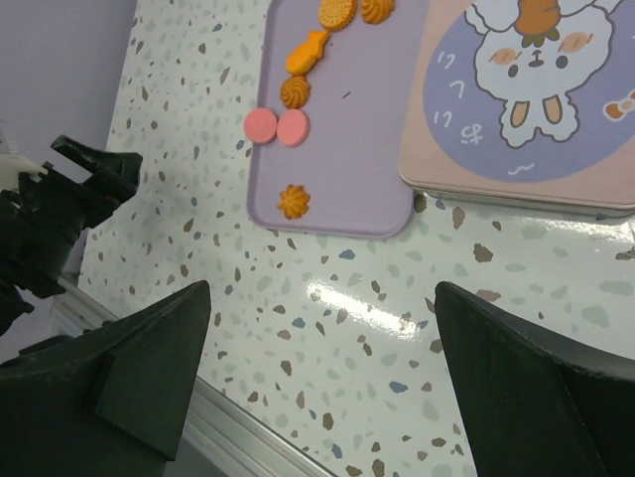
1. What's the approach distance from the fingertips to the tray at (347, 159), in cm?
Approx. 27.0 centimeters
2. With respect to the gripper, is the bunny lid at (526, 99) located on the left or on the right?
Right
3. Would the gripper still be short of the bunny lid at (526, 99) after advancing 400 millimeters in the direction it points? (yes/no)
No
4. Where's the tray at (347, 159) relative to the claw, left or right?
Right
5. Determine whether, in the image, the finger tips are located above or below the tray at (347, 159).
Below
